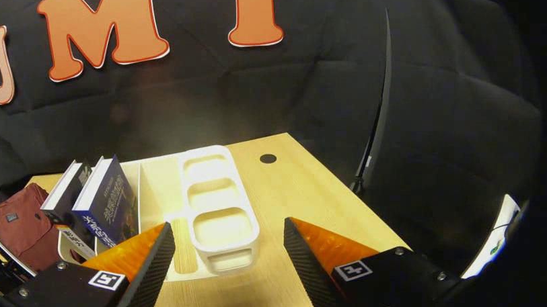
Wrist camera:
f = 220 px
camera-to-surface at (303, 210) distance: 0.524 metres
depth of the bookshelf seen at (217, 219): 0.314 metres
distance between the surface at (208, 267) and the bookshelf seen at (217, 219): 0.110 metres
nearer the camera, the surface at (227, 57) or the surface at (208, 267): the surface at (208, 267)
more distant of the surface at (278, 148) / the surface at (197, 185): the surface at (278, 148)
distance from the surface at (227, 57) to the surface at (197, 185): 0.402 metres
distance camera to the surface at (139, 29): 0.368 metres
